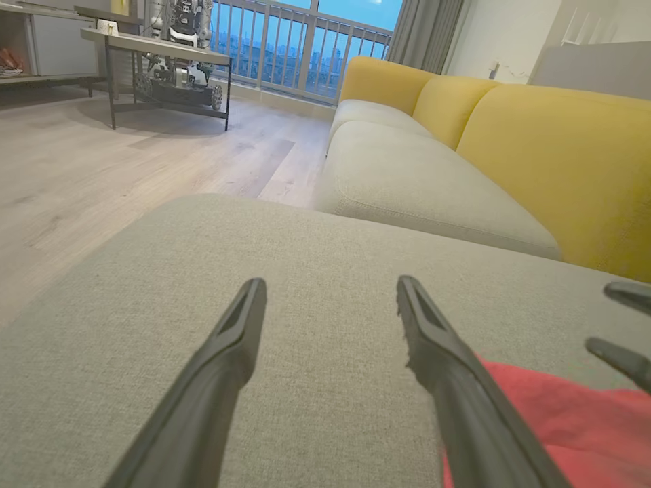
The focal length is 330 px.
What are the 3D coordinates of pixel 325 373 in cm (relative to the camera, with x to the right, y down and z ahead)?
(0.0, 9.5, 23.9)

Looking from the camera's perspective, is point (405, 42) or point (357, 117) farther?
point (405, 42)

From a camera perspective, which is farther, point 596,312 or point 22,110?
point 22,110

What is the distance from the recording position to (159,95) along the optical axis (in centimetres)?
255.5

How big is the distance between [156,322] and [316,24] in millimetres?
4149

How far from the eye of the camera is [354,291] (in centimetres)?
32.7

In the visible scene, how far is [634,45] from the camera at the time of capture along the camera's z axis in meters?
1.112

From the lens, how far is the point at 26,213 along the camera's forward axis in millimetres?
977

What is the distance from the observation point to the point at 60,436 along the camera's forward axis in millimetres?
176

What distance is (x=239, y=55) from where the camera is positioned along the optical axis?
12.441 feet

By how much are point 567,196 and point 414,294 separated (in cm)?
94.2

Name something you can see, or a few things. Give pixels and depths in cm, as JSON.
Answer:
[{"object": "garment", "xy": [572, 426], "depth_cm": 19.4}]

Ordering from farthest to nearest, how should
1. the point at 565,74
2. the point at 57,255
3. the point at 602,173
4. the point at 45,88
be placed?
the point at 45,88
the point at 565,74
the point at 57,255
the point at 602,173

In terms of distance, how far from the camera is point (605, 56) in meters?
1.244

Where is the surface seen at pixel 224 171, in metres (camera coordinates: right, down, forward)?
(-0.500, -0.360, 1.660)

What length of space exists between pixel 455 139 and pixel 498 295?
5.160ft

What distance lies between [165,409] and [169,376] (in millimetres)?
181

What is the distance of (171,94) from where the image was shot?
8.507 feet
